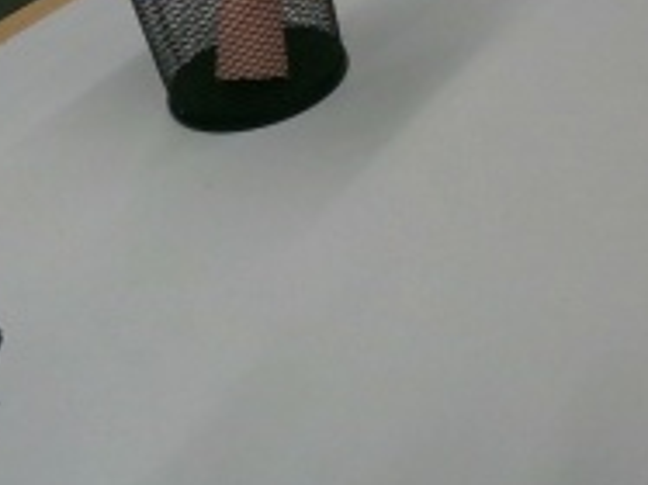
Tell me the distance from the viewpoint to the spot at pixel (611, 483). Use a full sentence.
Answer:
Seen from the camera, the spot at pixel (611, 483) lies at a depth of 16.7 centimetres.
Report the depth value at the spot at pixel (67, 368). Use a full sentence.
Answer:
Seen from the camera, the spot at pixel (67, 368) lies at a depth of 23.0 centimetres.
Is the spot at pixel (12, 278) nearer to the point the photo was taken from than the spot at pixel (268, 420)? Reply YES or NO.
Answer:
NO
